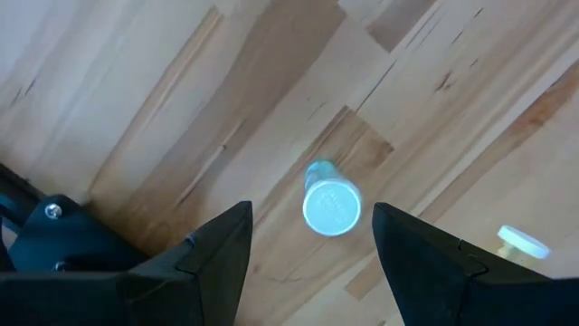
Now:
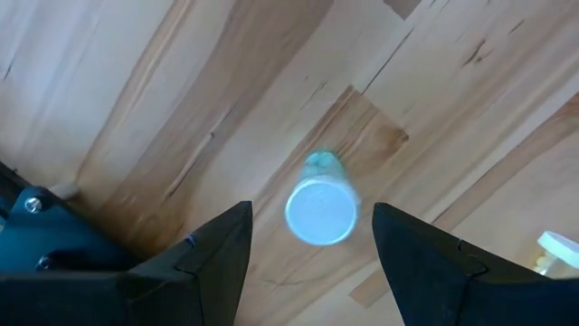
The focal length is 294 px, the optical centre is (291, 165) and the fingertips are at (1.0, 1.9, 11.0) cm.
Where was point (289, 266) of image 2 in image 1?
[291, 264]
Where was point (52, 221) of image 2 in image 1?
[66, 227]
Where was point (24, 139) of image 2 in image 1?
[41, 151]
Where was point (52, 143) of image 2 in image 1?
[68, 154]
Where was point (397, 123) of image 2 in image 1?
[384, 137]
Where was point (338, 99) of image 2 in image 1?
[335, 116]
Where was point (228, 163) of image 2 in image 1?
[237, 173]
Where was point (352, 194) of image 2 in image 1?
[357, 193]
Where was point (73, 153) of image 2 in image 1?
[88, 165]
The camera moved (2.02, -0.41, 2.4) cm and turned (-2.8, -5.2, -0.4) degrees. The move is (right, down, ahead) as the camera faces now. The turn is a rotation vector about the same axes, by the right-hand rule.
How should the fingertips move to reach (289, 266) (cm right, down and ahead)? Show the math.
Same point in image 1: (291, 264)
Lens distortion: small
With the camera's turn undone = (291, 264) rotated by (2.8, 5.2, 0.4) degrees = (317, 249)
Disparity in x = 317 - 289 = 28 px
Pixels from centre = 317 - 291 = 26 px
Depth = (focal length * move right - pixels from centre * move ahead) / disparity = (294 * 2.02 - 26 * 2.4) / 28 = (593.88 - 62.4) / 28 = 531.48 / 28 = 19.0 cm
Right of the camera = (x - centre x) * depth / focal length = (289 - 291) * 19.0 / 294 = -0.1 cm
Down from the camera = (y - centre y) * depth / focal length = (266 - 165) * 19.0 / 294 = 6.5 cm
From the fingertips = (right, down, depth) - fingertips = (-0.1, 6.5, 19.0) - (1.0, 1.9, 11.0) = (-1.1, 4.6, 8.0) cm
Between the fingers? no
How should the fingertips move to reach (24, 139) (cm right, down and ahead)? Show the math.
Same point in image 1: (41, 151)
Lens distortion: small
With the camera's turn undone = (41, 151) rotated by (2.8, 5.2, 0.4) degrees = (83, 136)
Disparity in x = 83 - 24 = 59 px
Pixels from centre = 83 - 291 = -208 px
Depth = (focal length * move right - pixels from centre * move ahead) / disparity = (294 * 2.02 - (-208) * 2.4) / 59 = (593.88 - (-499.2)) / 59 = 1093.08 / 59 = 18.5 cm
Right of the camera ~ -17.0 cm
Down from the camera ~ -1.6 cm
From the fingertips = (right, down, depth) - fingertips = (-17.0, -1.6, 18.5) - (1.0, 1.9, 11.0) = (-18.0, -3.5, 7.5) cm
Between the fingers? no
